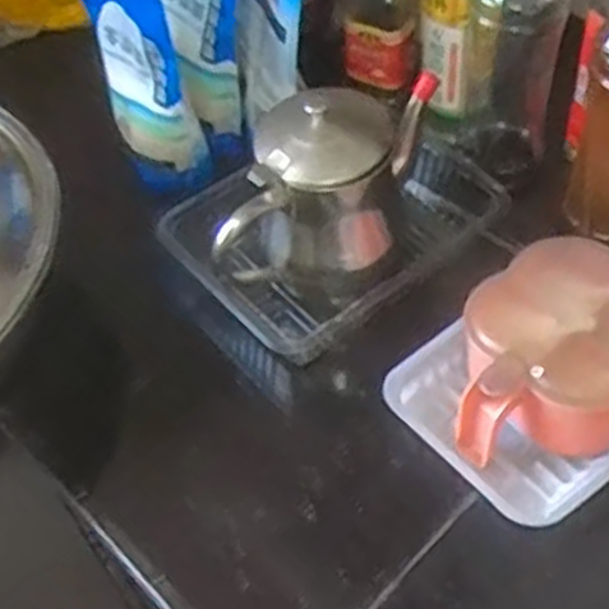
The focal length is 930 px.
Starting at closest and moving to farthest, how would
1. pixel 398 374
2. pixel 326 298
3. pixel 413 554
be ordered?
pixel 413 554 < pixel 398 374 < pixel 326 298

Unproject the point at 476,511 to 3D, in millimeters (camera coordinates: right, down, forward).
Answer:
(105, 127, 564)

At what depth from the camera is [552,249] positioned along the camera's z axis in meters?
0.619

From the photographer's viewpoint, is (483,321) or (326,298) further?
(326,298)

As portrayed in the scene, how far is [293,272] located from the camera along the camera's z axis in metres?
0.672

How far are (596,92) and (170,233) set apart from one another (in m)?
0.312

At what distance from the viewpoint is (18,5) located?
919 millimetres

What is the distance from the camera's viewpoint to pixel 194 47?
2.396 feet

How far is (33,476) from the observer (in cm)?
61.1

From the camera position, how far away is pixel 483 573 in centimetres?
52.2

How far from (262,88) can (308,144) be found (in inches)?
6.40

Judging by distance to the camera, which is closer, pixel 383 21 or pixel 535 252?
pixel 535 252

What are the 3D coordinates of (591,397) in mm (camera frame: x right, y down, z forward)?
(167, 54, 533)

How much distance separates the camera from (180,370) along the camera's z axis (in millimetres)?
703

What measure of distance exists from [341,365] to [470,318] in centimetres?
16.8

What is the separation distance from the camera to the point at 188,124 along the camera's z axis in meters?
0.709

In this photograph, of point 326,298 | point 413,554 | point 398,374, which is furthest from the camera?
point 326,298

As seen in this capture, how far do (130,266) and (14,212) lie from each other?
0.333 metres

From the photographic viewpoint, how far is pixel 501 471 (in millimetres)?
578

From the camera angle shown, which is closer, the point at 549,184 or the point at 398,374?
the point at 398,374

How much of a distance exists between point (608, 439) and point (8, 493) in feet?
1.255

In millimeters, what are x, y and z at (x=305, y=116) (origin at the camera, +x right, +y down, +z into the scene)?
(1, -123, 609)

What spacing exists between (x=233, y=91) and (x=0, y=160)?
19.4cm
